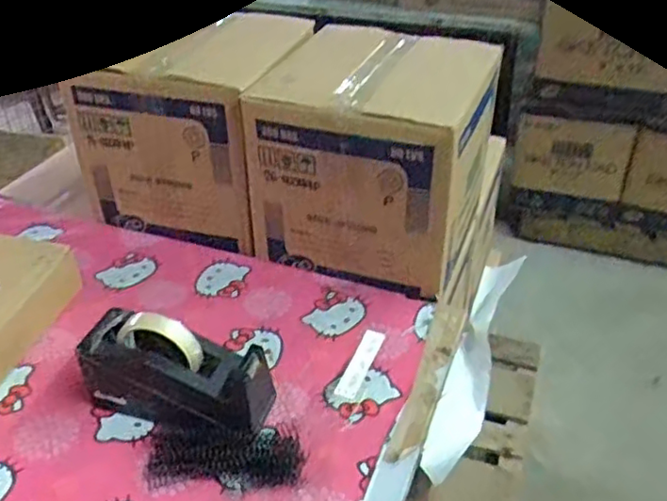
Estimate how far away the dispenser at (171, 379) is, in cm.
72.1
